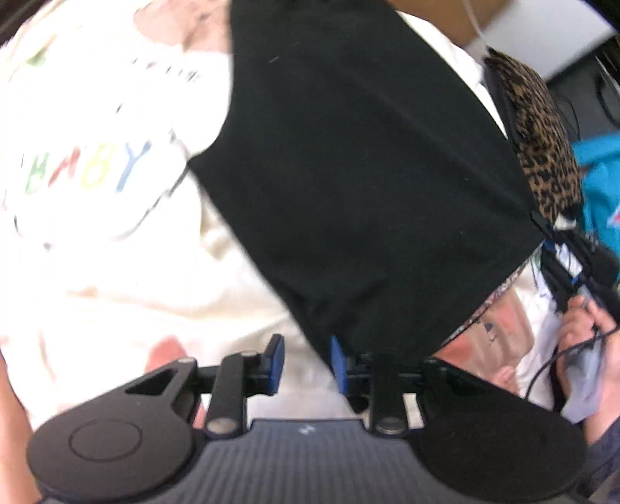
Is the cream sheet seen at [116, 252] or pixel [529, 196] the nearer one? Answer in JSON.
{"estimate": "cream sheet seen at [116, 252]"}
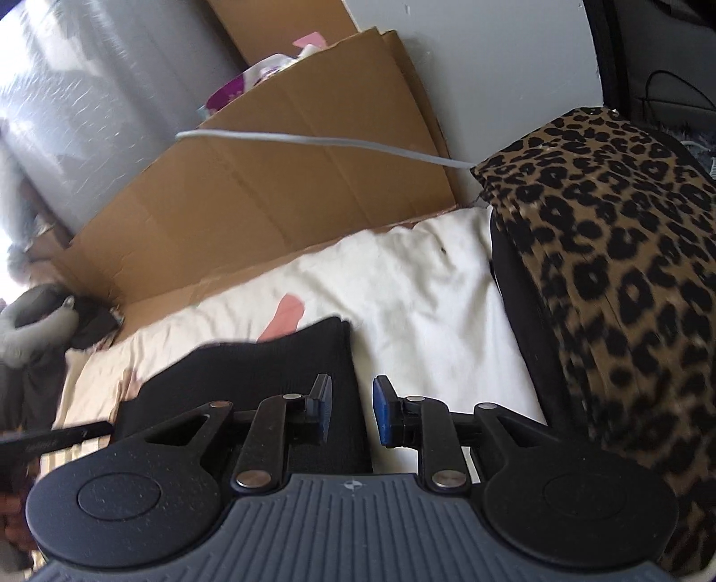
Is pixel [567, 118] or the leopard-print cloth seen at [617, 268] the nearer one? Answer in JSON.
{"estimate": "leopard-print cloth seen at [617, 268]"}
